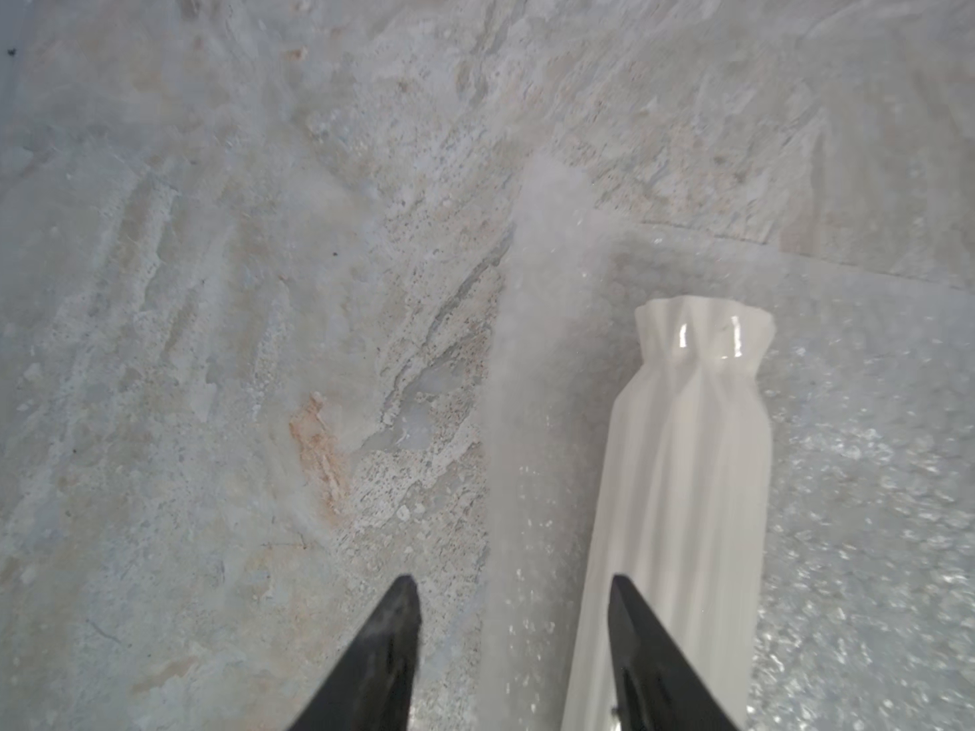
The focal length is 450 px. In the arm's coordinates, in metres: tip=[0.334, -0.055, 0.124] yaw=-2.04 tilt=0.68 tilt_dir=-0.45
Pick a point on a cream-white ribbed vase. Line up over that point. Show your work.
Cream-white ribbed vase: pixel (680, 519)
Where the gripper would land: (518, 512)
Error right in the image ≈ 0.060 m
Error up in the image ≈ 0.003 m
Image right, in the arm's axes = (cos(yaw), sin(yaw)) = (cos(-2.04), sin(-2.04)) = (-0.452, -0.892)
Image up, in the arm's axes = (-sin(yaw), cos(yaw)) = (0.892, -0.452)
Move = error right × image right + error up × image up = 0.060 × (-0.452, -0.892) + 0.003 × (0.892, -0.452) = (-0.024, -0.055) m
Goal = tip + move = (0.334, -0.055) + (-0.024, -0.055) = (0.310, -0.110) m
Distance to move = √((-0.024)² + (-0.055)²) = 0.060 m
Lined up to begin with (within 0.02 m)? 0.060 ≥ 0.02, so no
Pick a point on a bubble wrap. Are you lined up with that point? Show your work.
Bubble wrap: pixel (964, 569)
Where the gripper would land: (518, 512)
Error right in the image ≈ 0.196 m
Error up in the image ≈ -0.023 m
Image right, in the arm's axes = (cos(yaw), sin(yaw)) = (cos(-2.04), sin(-2.04)) = (-0.452, -0.892)
Image up, in the arm's axes = (-sin(yaw), cos(yaw)) = (0.892, -0.452)
Move = error right × image right + error up × image up = 0.196 × (-0.452, -0.892) + (-0.023) × (0.892, -0.452) = (-0.109, -0.164) m
Goal = tip + move = (0.334, -0.055) + (-0.109, -0.164) = (0.225, -0.219) m
Distance to move = √((-0.109)² + (-0.164)²) = 0.197 m
Lined up (within 0.02 m)? 0.197 ≥ 0.02, so no
